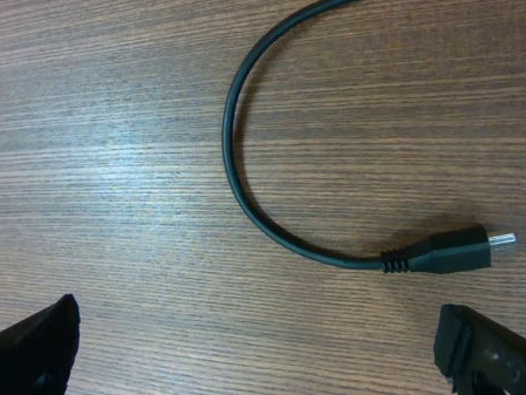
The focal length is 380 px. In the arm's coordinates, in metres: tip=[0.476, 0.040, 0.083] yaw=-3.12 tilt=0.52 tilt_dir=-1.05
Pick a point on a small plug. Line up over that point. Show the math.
Small plug: pixel (452, 252)
Where the gripper would land: (314, 260)
Error right in the picture ≈ 0.058 m
Error up in the picture ≈ 0.009 m
Picture right, in the arm's axes = (cos(yaw), sin(yaw)) = (cos(-3.12), sin(-3.12)) = (-1.000, -0.022)
Picture up, in the arm's axes = (-sin(yaw), cos(yaw)) = (0.022, -1.000)
Move = error right × picture right + error up × picture up = 0.058 × (-1.000, -0.022) + 0.009 × (0.022, -1.000) = (-0.058, -0.010) m
Goal = tip + move = (0.476, 0.040) + (-0.058, -0.010) = (0.418, 0.030) m
Distance to move = √((-0.058)² + (-0.010)²) = 0.059 m
Lined up before the move (within 0.02 m)? 0.059 ≥ 0.02, so no
